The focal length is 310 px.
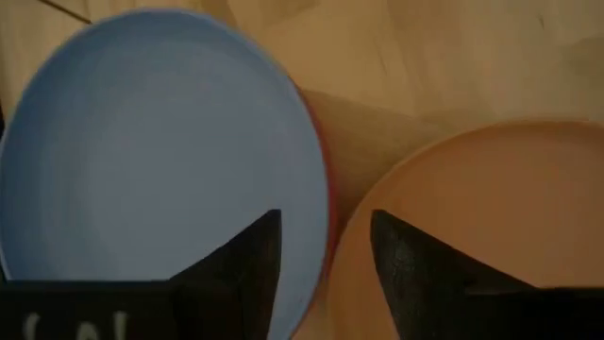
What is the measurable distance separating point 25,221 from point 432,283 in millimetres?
223

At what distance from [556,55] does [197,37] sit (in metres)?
0.217

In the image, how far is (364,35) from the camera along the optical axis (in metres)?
0.218

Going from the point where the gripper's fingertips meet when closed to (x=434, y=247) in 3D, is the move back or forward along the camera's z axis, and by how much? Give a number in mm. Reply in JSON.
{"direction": "back", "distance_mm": 35}

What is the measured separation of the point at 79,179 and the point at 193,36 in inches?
4.57

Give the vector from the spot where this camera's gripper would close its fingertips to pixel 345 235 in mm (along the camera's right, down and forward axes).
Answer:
(12, 14, 52)

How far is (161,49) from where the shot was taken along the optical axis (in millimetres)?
161

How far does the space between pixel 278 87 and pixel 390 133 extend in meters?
0.070

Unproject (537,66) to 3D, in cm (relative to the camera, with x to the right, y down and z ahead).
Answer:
(15.0, -6.8, 19.4)

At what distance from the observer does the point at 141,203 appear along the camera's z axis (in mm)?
182

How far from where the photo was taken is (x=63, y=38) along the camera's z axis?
0.916ft

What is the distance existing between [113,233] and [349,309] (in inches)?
5.83

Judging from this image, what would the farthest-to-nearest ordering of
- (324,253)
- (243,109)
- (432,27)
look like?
1. (432,27)
2. (243,109)
3. (324,253)

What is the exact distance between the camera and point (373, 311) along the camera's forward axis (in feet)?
0.548

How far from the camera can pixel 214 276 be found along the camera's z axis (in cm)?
6.1

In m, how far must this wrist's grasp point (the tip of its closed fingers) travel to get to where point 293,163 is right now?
0.045

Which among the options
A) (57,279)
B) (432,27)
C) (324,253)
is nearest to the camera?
(324,253)

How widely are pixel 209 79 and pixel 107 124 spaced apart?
74mm

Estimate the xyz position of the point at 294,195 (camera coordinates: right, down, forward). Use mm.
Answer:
(-4, 11, 146)

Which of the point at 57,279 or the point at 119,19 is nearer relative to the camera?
the point at 119,19

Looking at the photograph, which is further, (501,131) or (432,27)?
(432,27)

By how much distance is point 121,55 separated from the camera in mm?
166

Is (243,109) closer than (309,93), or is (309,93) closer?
(243,109)

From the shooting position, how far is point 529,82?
7.69 inches

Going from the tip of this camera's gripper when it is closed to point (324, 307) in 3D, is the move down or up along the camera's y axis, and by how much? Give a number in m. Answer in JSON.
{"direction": "down", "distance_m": 0.063}

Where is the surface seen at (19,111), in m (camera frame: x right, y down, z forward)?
(-0.158, -0.034, 0.168)

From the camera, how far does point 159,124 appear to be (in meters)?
0.177
